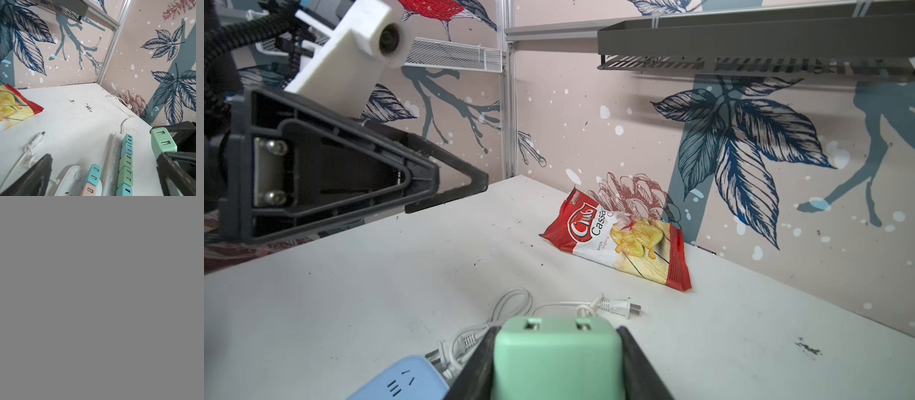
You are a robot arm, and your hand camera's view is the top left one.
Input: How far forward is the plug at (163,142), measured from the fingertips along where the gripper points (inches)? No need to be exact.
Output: 2 in
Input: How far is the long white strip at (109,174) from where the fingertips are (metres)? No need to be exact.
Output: 0.27 m
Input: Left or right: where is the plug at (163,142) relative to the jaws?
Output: Right
